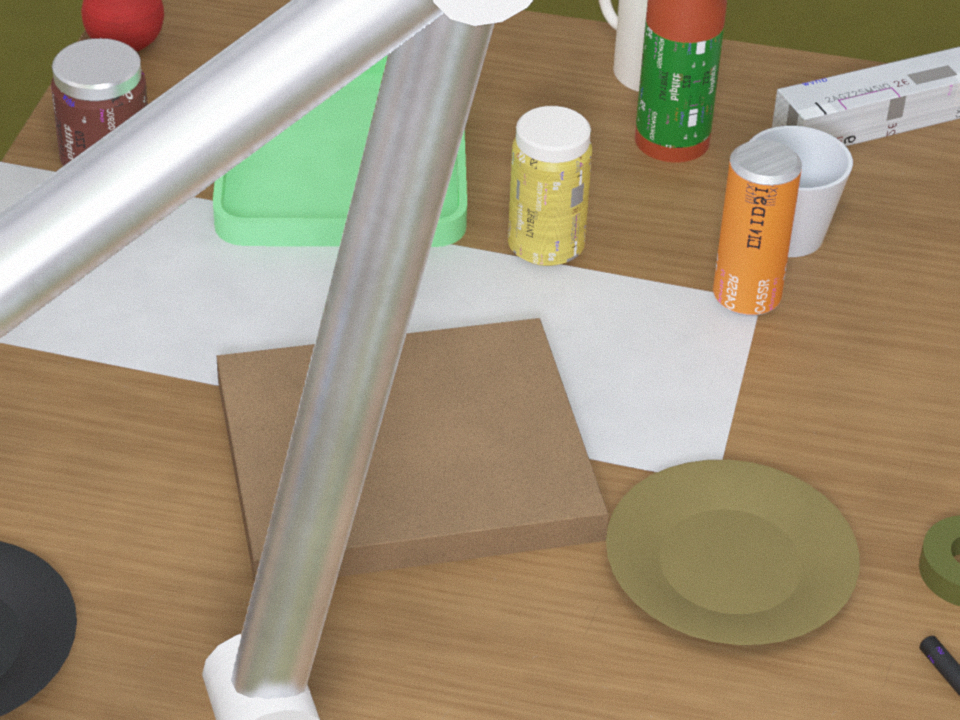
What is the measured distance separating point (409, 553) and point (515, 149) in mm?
360

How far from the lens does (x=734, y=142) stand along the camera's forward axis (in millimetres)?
1873

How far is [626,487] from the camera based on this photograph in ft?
5.133

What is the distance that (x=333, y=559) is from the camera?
1.144 metres

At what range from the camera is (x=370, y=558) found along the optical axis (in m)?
1.487

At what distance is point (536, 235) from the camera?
1.717 metres

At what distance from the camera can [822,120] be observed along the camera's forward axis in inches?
72.51

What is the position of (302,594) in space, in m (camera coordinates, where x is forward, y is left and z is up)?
(1.151, 0.092, -0.121)

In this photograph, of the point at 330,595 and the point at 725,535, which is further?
the point at 725,535

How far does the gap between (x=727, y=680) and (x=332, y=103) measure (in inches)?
26.98

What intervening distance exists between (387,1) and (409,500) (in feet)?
2.098

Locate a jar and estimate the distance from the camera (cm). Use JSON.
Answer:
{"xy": [549, 186], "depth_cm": 168.4}

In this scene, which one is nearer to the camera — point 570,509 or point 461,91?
point 461,91

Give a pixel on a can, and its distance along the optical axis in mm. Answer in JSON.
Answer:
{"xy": [756, 227], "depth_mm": 1643}

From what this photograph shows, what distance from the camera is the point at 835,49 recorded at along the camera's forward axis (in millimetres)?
3440

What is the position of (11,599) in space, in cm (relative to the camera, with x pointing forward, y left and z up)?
(146.2, 30.8, -15.8)

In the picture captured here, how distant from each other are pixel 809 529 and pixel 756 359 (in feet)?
0.612

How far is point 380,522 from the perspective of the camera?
4.899 feet

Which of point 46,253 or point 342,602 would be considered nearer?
point 46,253
